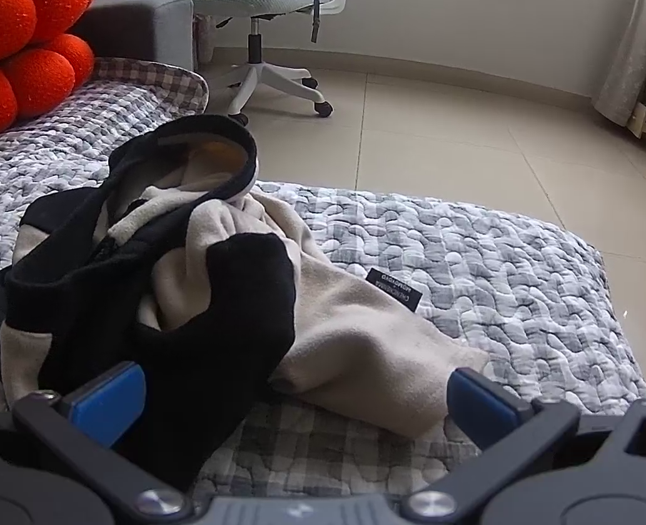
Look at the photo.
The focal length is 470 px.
closer one (the spot at pixel [630, 31], the spot at pixel [237, 196]): The spot at pixel [237, 196]
farther from camera (the spot at pixel [249, 264] vs the spot at pixel [399, 70]): The spot at pixel [399, 70]
the spot at pixel [121, 164] z-depth: 0.25 m
